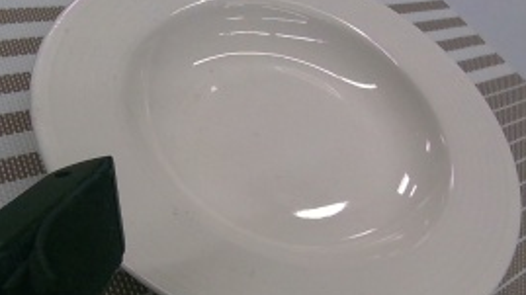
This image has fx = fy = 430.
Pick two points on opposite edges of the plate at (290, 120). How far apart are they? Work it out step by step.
Physical span ≈ 19.9 cm
Edges: (46, 37), (506, 267)
Apparent span = √((506 − 46)² + (267 − 37)²) = 514 px
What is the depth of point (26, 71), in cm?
19.3
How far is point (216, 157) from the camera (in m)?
0.188
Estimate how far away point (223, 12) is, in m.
0.221
